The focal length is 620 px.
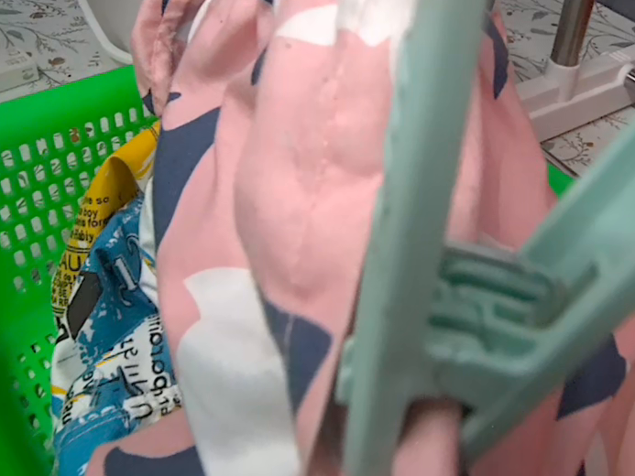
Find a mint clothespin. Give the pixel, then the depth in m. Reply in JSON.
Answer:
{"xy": [454, 141], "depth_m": 0.063}

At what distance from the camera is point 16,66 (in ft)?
1.574

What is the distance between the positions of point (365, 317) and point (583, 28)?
1.360ft

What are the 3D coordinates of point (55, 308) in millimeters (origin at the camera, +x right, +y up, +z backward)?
(-121, -27, -332)

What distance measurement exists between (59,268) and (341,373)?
0.275m

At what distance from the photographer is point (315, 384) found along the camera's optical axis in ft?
0.298

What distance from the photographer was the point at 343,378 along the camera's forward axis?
0.278 feet

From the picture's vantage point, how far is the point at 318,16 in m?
0.113

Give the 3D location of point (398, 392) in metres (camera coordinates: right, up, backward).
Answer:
(0.010, -0.016, -0.076)

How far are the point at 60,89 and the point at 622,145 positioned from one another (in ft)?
0.989

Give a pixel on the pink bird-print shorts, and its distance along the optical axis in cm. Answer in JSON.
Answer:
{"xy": [322, 159], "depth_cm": 10.4}

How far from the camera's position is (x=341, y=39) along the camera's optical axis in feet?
0.355

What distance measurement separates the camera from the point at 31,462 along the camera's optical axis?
295 mm

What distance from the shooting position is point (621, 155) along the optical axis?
6.5 cm

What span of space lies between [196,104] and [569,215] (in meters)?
0.117

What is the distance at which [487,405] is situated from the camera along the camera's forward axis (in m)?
0.077
